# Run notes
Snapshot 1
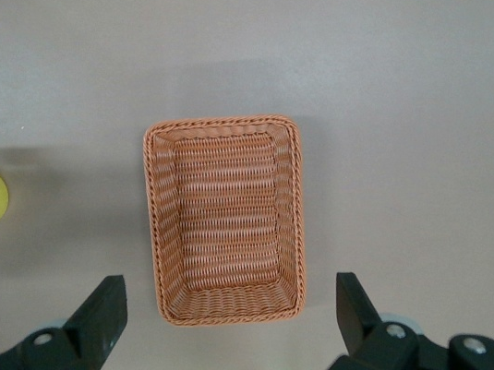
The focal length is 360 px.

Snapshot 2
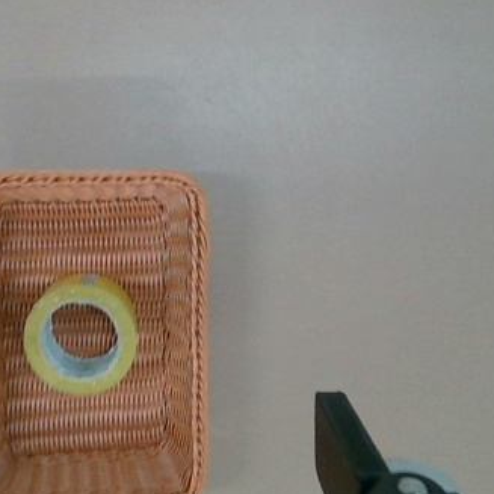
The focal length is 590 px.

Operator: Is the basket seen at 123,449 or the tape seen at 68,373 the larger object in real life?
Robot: The basket
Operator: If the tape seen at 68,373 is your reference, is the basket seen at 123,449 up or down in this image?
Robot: Down
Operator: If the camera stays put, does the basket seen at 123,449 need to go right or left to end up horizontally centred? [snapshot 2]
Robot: Right
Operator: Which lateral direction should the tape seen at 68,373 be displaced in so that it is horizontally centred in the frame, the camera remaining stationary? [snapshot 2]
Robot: Right
